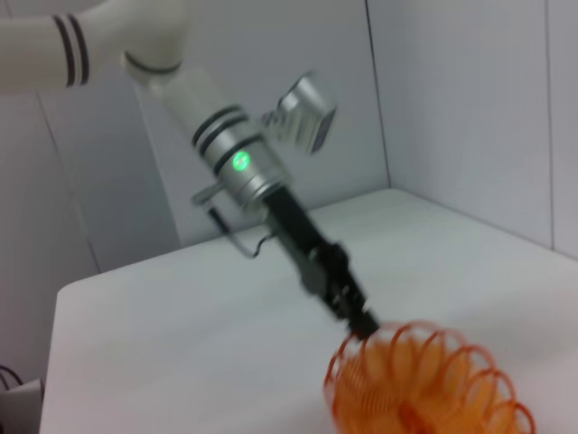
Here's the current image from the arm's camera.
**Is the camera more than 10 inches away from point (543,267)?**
yep

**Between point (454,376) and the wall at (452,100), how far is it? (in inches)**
The 3D distance between the wall at (452,100) and point (454,376) comes to 18.0 inches.

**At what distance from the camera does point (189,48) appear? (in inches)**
The distance between the camera and point (189,48) comes out to 33.5 inches.

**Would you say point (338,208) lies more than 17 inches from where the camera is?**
yep

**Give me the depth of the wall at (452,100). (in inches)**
The wall at (452,100) sits 30.0 inches from the camera.

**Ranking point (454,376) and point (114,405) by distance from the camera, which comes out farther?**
Of point (454,376) and point (114,405), the one with the larger depth is point (114,405).

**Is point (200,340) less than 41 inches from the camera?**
yep

